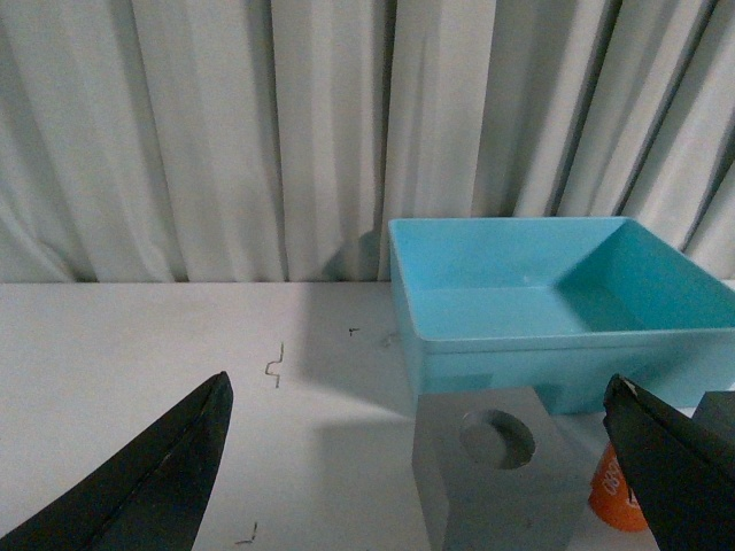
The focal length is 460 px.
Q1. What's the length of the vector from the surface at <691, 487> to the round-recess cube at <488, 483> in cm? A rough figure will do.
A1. 22 cm

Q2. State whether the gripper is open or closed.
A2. Open

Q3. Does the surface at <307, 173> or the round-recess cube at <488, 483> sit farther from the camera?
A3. the surface at <307, 173>

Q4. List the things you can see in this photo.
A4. A blue open bin, a grey block with a round recess, a partly hidden orange-red object, a pale curtain, a white surface and dark gripper fingers.

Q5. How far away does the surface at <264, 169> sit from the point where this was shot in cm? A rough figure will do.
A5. 55 cm

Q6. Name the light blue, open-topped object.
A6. A plastic bin

